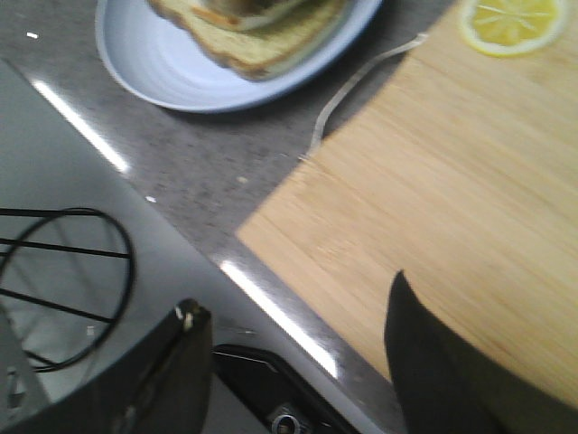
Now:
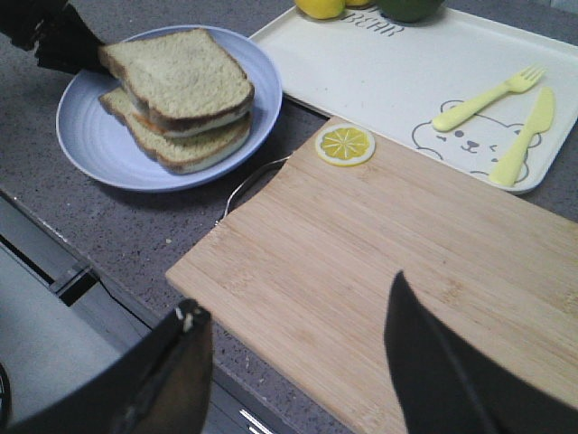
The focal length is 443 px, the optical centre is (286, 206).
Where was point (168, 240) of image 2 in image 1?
[242, 179]
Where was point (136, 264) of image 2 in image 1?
[205, 210]
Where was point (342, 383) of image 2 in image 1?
hidden
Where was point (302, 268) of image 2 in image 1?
[425, 233]
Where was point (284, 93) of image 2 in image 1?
out of view
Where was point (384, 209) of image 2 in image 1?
[567, 134]
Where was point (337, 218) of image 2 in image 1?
[484, 150]
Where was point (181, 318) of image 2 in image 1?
on the gripper
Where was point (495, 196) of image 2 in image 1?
out of view
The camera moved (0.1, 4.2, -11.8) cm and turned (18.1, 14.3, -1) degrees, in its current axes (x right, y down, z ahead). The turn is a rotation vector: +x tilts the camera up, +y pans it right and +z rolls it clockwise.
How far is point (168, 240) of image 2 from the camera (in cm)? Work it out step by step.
In image 1: (242, 179)
Lens distortion: small
Without the rotation = (242, 179) rotated by (-18.1, -14.3, 1) degrees = (120, 323)
Parallax in y = 323 − 240 = 83 px
Pixels from centre = 323 − 206 = 117 px
Depth = (focal length × move down − pixels from centre × move ahead) / parallax = (443 × 4.2 − 117 × (-11.8)) / 83 = (1860.6 − (-1380.6)) / 83 = 3241.2 / 83 = 39.1 cm
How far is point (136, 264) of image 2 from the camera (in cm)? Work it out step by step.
In image 1: (205, 210)
Lens distortion: small
Without the rotation = (205, 210) rotated by (-18.1, -14.3, 1) degrees = (72, 360)
Parallax in y = 360 − 264 = 96 px
Pixels from centre = 360 − 206 = 154 px
Depth = (focal length × move down − pixels from centre × move ahead) / parallax = (443 × 4.2 − 154 × (-11.8)) / 96 = (1860.6 − (-1817.2)) / 96 = 3677.8 / 96 = 38.3 cm
